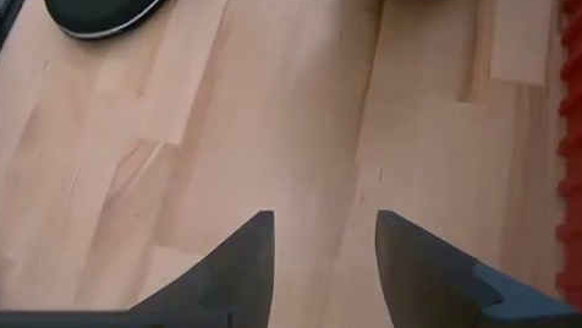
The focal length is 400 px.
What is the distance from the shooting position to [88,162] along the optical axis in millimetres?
322

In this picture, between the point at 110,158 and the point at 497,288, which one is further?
the point at 110,158

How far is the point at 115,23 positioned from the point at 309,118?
0.19 meters

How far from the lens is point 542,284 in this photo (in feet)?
0.89

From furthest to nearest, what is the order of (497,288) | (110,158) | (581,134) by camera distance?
(110,158), (581,134), (497,288)

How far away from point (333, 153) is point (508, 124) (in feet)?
0.45

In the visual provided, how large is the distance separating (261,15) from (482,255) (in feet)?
0.87

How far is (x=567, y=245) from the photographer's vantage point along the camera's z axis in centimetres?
26.8

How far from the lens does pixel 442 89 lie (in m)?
0.32

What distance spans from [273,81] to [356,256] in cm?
15.5

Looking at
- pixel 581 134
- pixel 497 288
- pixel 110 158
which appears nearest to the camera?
pixel 497 288

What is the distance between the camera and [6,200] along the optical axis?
1.047ft

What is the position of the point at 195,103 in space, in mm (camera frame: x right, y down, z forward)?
(-80, -51, 330)

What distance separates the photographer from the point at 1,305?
29.6 cm

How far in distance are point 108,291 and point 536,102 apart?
1.171ft

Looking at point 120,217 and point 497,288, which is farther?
point 120,217

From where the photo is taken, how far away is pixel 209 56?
1.119ft

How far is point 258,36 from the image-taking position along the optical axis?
1.126 ft

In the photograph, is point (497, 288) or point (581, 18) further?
point (581, 18)

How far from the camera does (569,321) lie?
0.142ft

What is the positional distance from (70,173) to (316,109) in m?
0.21

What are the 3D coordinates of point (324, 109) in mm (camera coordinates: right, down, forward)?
(27, -44, 320)

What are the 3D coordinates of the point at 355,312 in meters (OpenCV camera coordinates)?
(0.045, 0.103, 0.276)
